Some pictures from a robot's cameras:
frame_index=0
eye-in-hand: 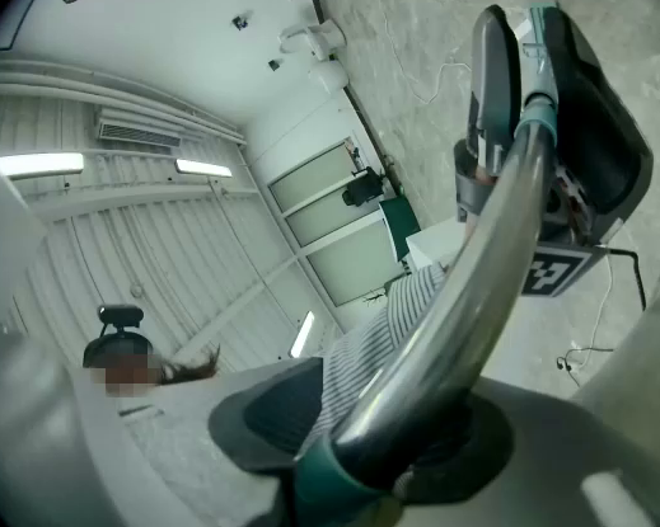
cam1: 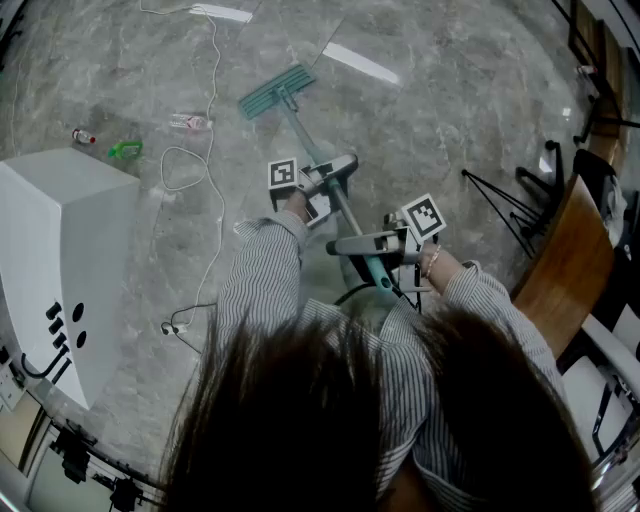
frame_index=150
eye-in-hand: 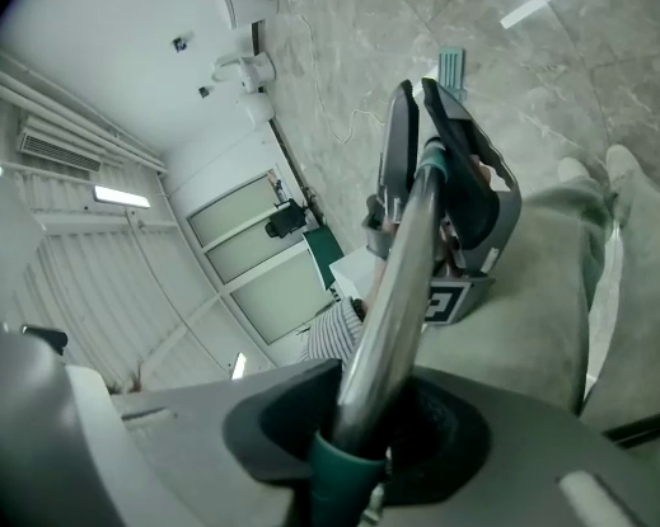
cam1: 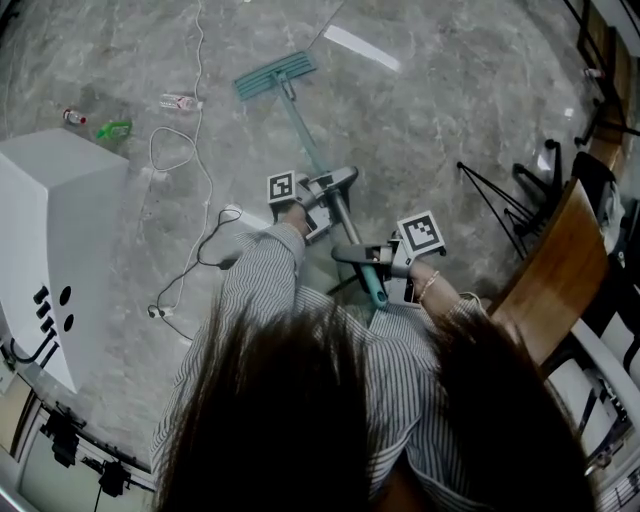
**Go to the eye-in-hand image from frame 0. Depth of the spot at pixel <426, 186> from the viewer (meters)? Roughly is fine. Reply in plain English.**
That's 2.1 m.

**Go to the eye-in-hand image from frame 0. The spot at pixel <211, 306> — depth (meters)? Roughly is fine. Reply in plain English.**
I'd estimate 2.3 m.

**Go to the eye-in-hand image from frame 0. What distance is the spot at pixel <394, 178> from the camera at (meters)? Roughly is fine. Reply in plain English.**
3.4 m.

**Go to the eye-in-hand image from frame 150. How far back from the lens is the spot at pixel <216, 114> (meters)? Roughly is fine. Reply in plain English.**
Looks like 3.2 m.

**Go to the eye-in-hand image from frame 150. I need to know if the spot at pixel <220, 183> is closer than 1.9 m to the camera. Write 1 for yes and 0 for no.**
0

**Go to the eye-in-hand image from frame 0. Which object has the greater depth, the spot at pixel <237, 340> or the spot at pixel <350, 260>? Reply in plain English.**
The spot at pixel <350, 260> is the farther one.

